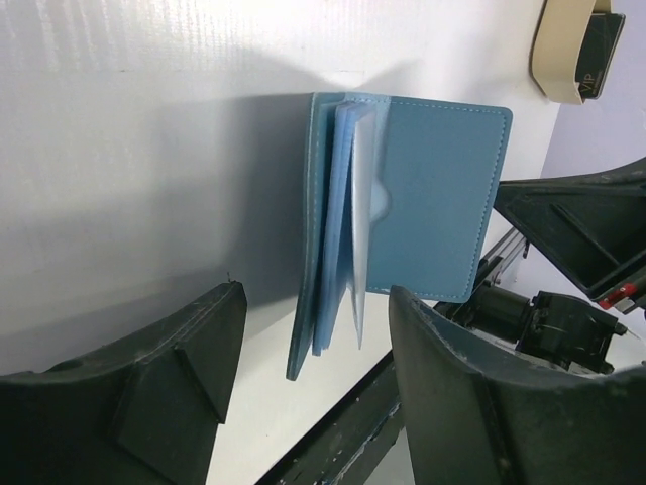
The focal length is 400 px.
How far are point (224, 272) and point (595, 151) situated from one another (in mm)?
717

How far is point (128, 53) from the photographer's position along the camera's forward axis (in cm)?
10.5

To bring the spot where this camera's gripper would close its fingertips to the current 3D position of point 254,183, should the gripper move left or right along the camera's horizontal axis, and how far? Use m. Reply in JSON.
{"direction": "left", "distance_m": 0.023}

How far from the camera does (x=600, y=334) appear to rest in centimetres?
42.2

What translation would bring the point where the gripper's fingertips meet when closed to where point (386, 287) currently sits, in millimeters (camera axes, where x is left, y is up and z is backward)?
(-35, -5, -48)

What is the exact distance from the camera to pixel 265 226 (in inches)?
6.60

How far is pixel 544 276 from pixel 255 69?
0.788 meters

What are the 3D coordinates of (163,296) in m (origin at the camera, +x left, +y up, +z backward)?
(0.056, -0.018, -0.137)

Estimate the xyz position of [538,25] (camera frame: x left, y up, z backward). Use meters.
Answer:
(-0.210, 0.215, -0.386)

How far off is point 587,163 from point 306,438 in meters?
0.663

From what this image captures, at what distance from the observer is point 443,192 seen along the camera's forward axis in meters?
0.183

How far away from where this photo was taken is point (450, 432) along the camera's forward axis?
0.231 feet

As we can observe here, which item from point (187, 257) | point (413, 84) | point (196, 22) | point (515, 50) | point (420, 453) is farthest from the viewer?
point (515, 50)

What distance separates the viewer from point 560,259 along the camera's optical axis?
0.762 feet

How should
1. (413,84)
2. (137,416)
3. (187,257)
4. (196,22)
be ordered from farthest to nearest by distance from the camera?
(413,84) > (187,257) > (196,22) > (137,416)

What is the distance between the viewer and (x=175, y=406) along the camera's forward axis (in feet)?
0.274

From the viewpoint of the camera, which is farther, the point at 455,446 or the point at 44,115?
the point at 44,115

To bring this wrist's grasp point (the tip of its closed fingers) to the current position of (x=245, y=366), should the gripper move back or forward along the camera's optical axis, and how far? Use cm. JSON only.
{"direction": "forward", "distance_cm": 3.6}

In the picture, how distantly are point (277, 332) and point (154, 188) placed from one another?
3.97 inches

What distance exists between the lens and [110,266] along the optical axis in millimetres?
119

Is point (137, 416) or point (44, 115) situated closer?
point (137, 416)

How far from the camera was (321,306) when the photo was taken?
0.144 meters

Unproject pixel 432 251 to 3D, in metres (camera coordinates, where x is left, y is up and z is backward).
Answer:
(-0.052, -0.003, -0.192)

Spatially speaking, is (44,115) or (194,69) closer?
(44,115)

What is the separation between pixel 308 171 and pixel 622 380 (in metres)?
0.102

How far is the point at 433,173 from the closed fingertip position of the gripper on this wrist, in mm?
78

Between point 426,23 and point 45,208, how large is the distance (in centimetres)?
20.7
